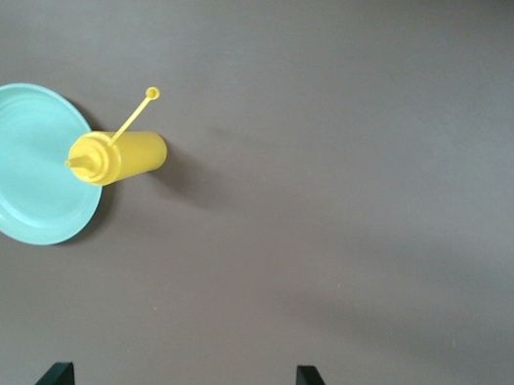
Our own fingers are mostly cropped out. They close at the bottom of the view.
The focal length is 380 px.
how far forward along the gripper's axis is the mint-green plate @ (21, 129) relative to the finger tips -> 33.6 cm.
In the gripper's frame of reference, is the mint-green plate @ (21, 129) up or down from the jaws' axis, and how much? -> 15.8 cm up.
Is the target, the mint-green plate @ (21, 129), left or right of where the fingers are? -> Left.
